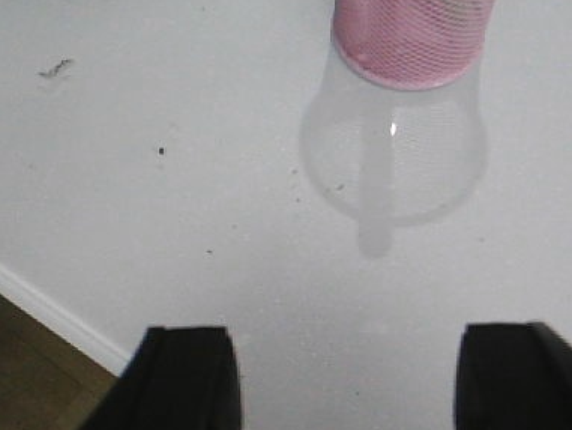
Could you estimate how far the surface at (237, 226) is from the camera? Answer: Depth: 34.0 centimeters.
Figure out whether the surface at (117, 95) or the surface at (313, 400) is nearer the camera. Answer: The surface at (313, 400) is the nearer one.
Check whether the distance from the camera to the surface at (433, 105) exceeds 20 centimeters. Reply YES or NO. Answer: YES
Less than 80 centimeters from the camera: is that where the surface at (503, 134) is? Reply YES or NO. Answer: YES
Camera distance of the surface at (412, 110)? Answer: 36.6 centimeters.
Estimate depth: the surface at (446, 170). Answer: It's about 35.0 centimeters away.
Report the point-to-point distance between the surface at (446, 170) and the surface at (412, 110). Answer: 3.8 centimeters or so.
